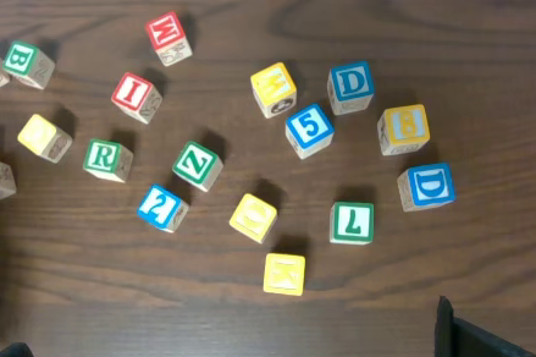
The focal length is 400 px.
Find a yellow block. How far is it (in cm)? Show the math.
Position in the image: (285, 267)
Opposite edges: (282, 294), (286, 255)
Size in pixels = √((286 - 282)² + (294 - 255)²) = 39 px
Actual size ≈ 3.0 cm
Distance from the camera = focal length × actual size / size in pixels = 400 × 3.0 / 39 = 30.8 cm
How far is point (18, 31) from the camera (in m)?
0.415
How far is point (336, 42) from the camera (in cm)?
36.1
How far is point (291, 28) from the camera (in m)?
0.369
